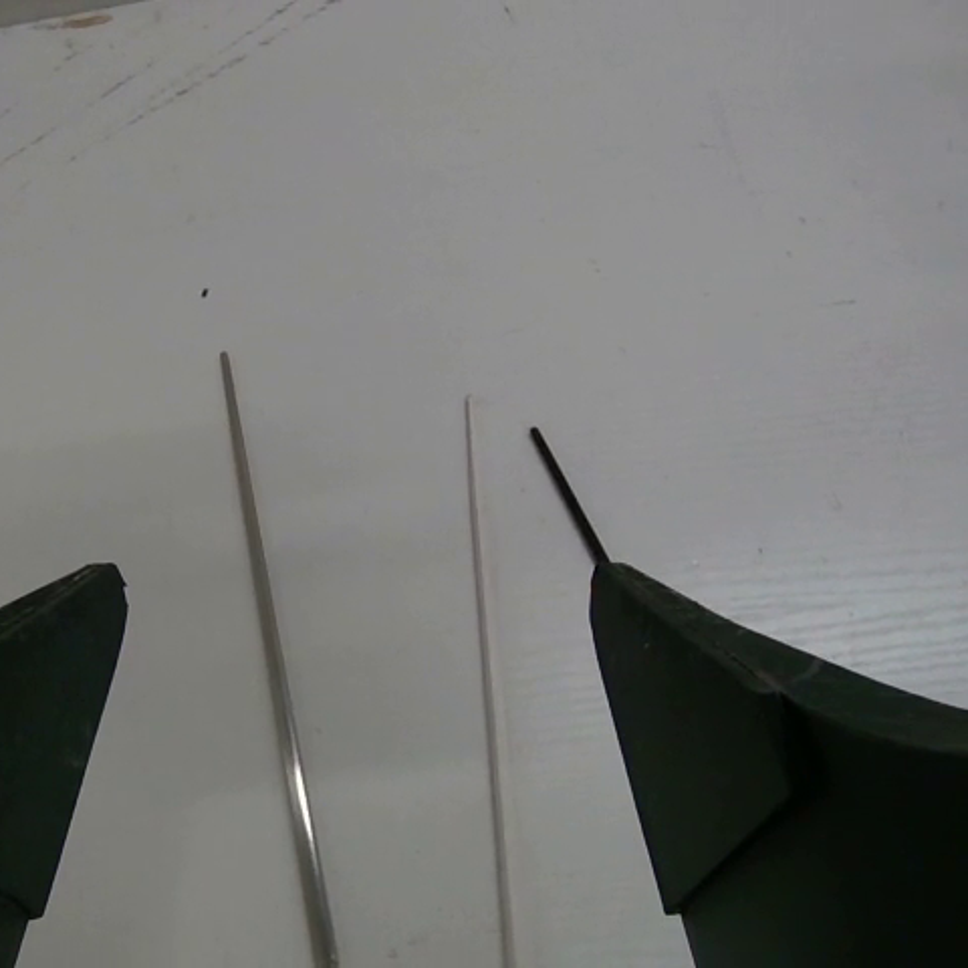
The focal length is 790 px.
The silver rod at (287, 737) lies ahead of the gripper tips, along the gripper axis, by 0.9 inches.
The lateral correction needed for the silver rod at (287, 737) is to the left.
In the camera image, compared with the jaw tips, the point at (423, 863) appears lower.
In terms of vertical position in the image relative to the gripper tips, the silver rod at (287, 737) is further down.
